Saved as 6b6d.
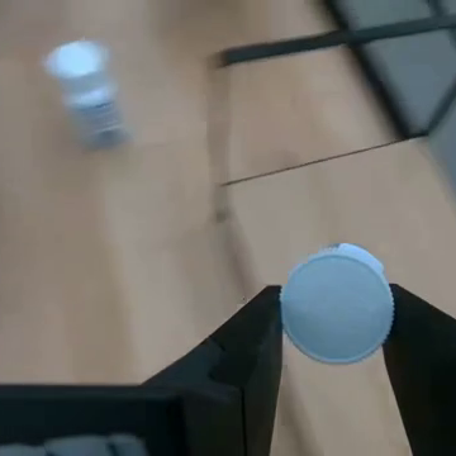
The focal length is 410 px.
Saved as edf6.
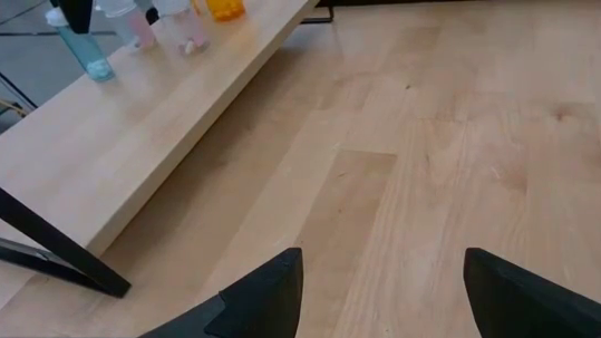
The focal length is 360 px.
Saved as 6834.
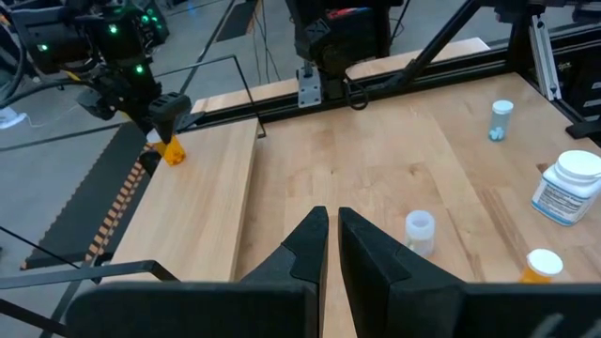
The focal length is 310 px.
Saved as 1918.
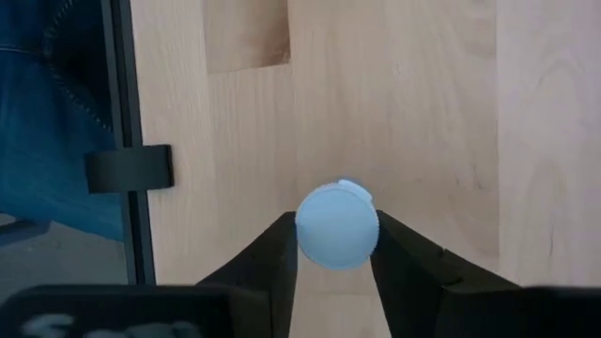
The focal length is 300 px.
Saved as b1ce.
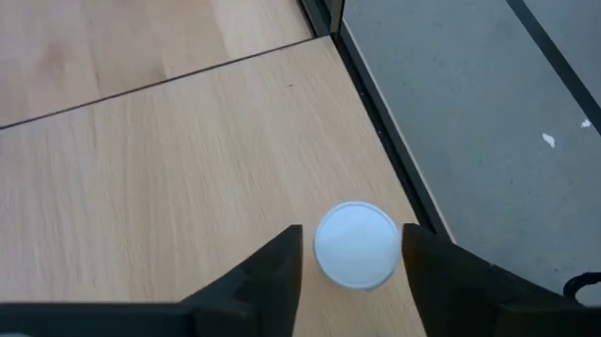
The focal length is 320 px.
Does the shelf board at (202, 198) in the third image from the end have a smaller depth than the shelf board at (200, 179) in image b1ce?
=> No.
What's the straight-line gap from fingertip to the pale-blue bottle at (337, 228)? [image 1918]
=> 0.016 m.
